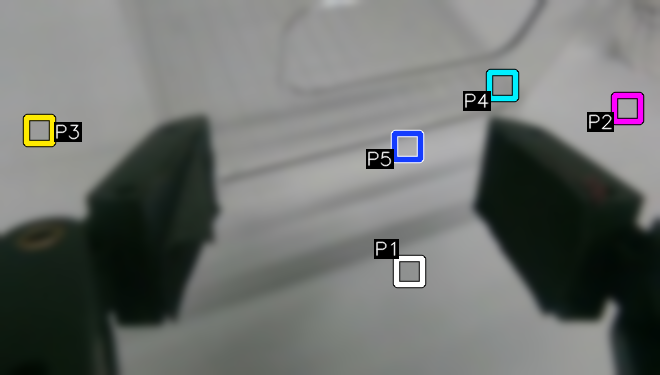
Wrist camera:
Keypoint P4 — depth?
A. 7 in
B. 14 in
A. 7 in
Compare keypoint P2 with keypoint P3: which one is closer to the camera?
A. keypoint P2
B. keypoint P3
B. keypoint P3
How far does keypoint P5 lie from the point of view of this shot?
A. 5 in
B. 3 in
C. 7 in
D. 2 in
C. 7 in
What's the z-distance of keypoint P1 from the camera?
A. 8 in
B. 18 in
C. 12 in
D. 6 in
D. 6 in
